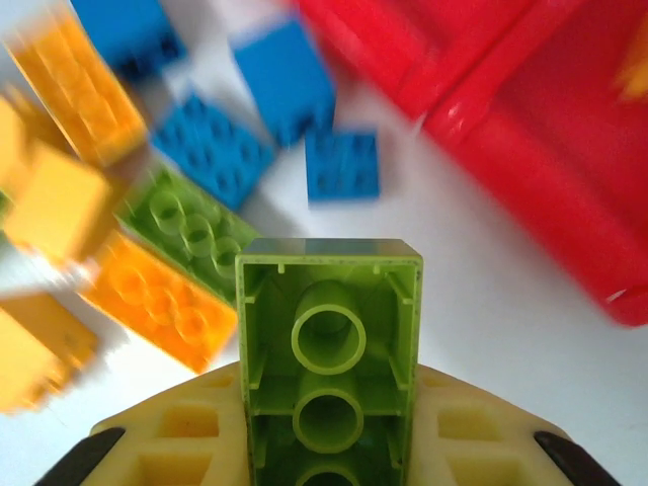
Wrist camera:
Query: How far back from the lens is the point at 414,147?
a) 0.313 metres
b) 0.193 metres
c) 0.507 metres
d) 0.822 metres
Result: b
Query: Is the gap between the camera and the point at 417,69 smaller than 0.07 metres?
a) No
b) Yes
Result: a
